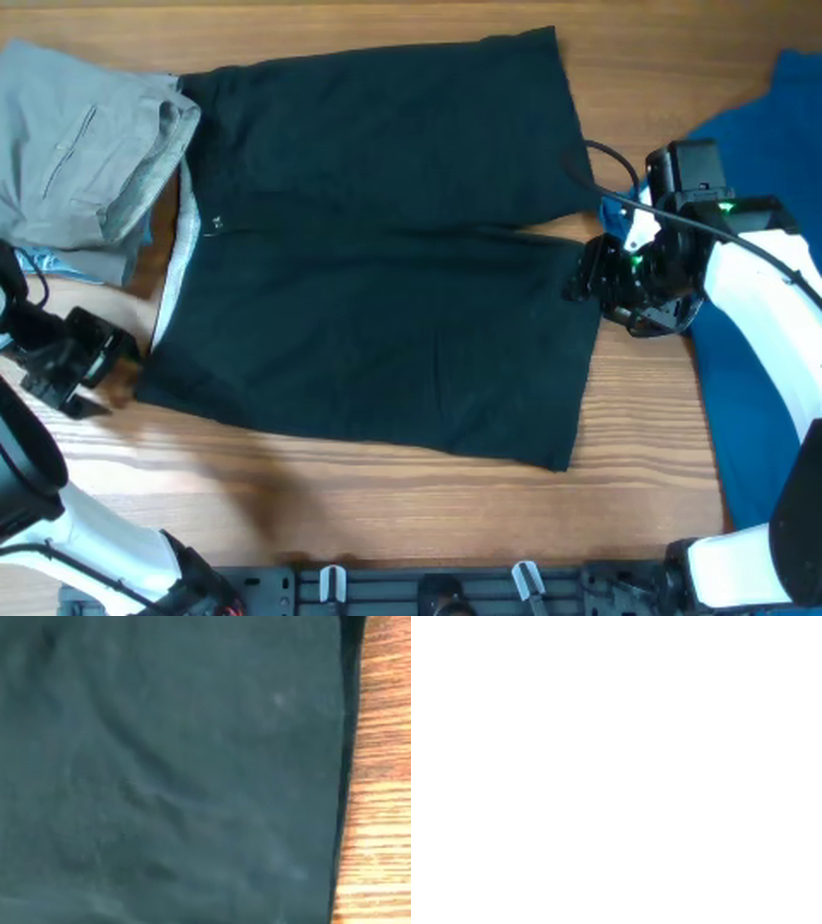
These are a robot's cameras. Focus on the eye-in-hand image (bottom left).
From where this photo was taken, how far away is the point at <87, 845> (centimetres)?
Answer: Its depth is about 18.8 cm.
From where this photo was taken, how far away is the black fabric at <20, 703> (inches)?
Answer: Depth: 6.7 in.
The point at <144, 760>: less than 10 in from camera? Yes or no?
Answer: Yes.
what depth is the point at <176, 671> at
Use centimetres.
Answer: The point at <176, 671> sits about 15.5 cm away.
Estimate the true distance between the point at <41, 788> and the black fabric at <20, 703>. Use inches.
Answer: It comes to 1.1 in.
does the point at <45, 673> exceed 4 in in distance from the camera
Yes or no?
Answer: Yes.
